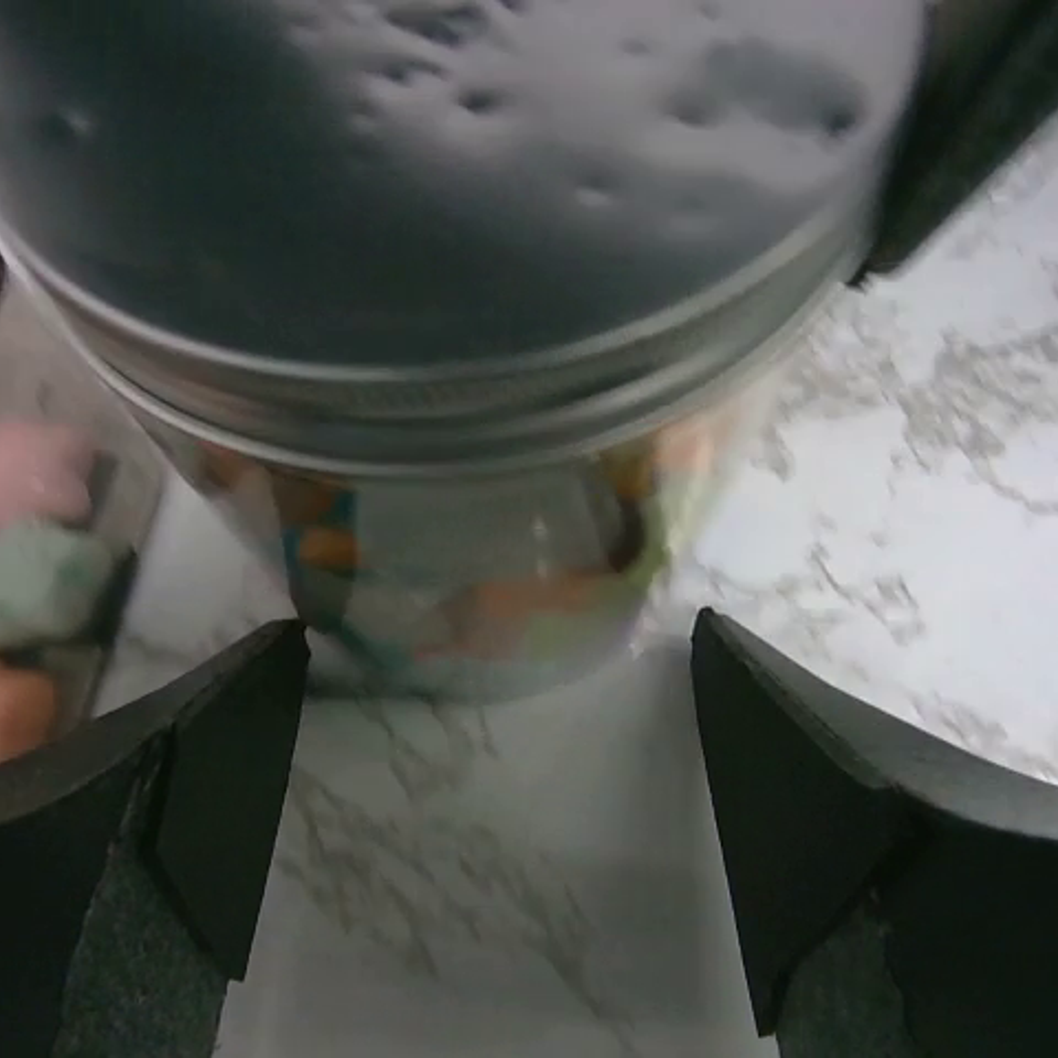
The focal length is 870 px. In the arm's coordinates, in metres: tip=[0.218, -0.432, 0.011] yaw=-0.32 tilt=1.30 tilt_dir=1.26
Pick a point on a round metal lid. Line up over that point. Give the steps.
Round metal lid: pixel (402, 186)
Going straight down, the gripper lands at: (496, 640)
Error right in the picture ≈ -0.002 m
Error up in the picture ≈ 0.007 m
Picture right, in the arm's axes = (cos(yaw), sin(yaw)) = (cos(-0.32), sin(-0.32)) = (0.949, -0.315)
Picture up, in the arm's axes = (-sin(yaw), cos(yaw)) = (0.315, 0.949)
Move = error right × picture right + error up × picture up = -0.002 × (0.949, -0.315) + 0.007 × (0.315, 0.949) = (0.000, 0.007) m
Goal = tip + move = (0.218, -0.432) + (0.000, 0.007) = (0.218, -0.425) m
Length of the move = √(0.000² + 0.007²) = 0.007 m
Lined up before the move (within 0.02 m)? 0.007 < 0.02, so yes
